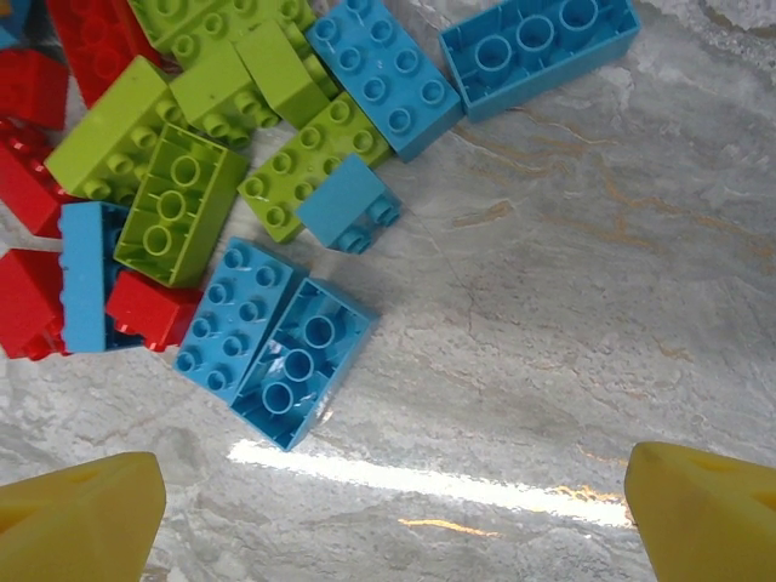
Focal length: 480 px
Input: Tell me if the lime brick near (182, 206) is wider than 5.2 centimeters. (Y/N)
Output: N.
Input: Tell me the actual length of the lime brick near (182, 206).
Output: 6.3 centimeters.
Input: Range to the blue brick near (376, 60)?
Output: 18.5 centimeters.
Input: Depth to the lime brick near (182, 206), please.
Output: 19.8 centimeters.
